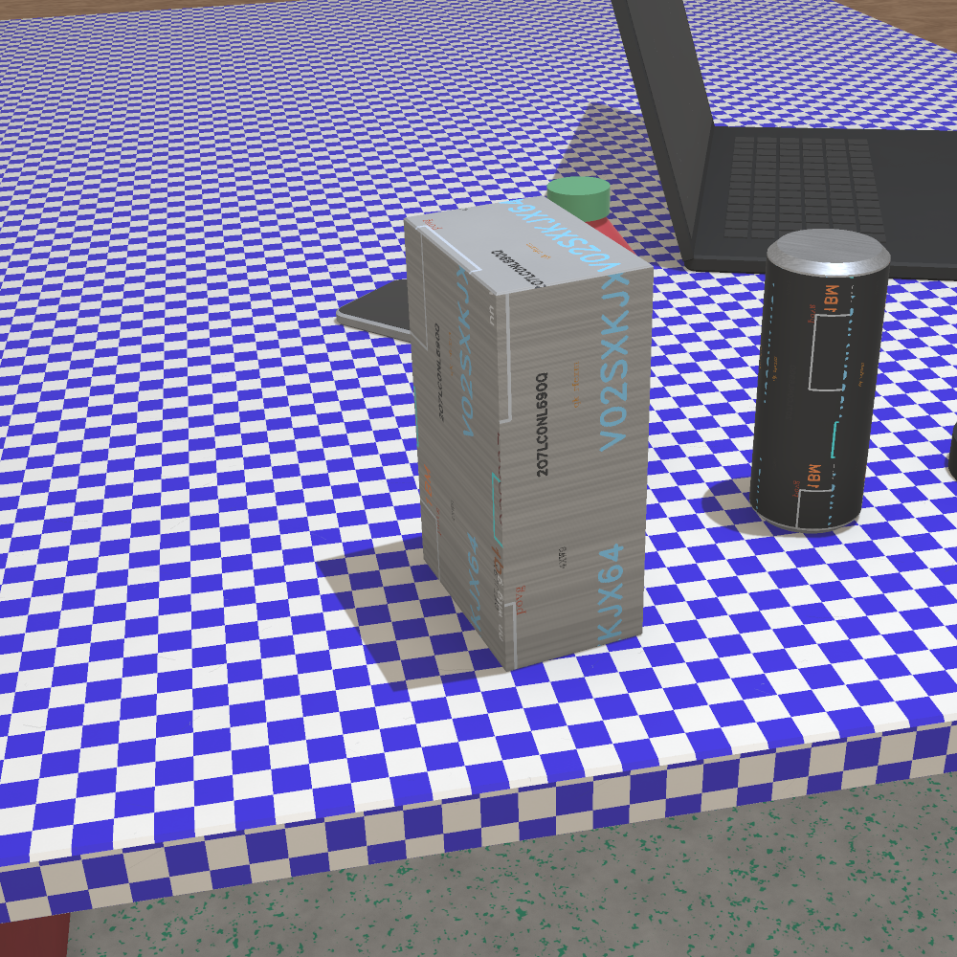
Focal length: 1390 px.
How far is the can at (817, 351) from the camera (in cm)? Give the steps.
Physical size: about 13.9 cm
Opposite edges: (796, 531), (832, 229)
Size in pixels = sqrt((832 - 796)^2 + (531 - 229)^2) = 304 px
Depth = focal length * physical size / size in pixels = 1390 * 13.9 / 304 = 63.6 cm
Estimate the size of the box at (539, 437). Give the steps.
Physical size: about 19.0 cm
Opposite edges: (525, 198), (552, 659)
Size in pixels = sqrt((552 - 525)^2 + (659 - 198)^2) = 462 px
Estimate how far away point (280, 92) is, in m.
1.465
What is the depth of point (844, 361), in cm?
60.9
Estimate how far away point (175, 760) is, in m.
0.527
